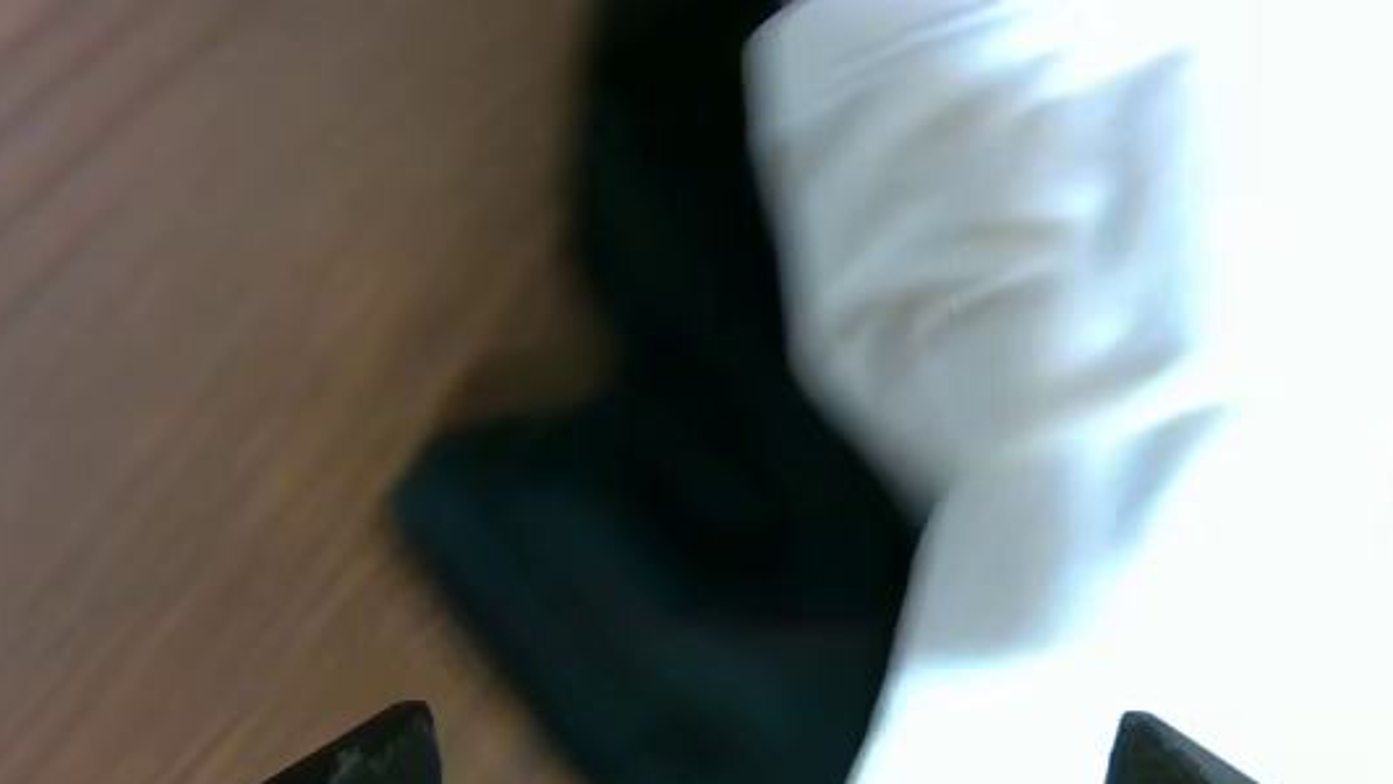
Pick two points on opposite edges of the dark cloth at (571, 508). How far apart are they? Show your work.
True size ≈ 8.8 cm
Edges: (410, 551), (840, 438)
Apparent size = √((840 - 410)² + (551 - 438)²) = 445 px
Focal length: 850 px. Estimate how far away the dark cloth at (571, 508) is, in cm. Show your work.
Distance = focal length · true size / apparent size = 850 · 8.8 / 445 = 16.8 cm
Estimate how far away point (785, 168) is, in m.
0.157
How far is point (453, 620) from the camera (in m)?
0.168
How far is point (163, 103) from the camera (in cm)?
17.4
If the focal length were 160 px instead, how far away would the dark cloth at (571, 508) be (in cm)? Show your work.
Distance = focal length · true size / apparent size = 160 · 8.8 / 445 = 3.2 cm
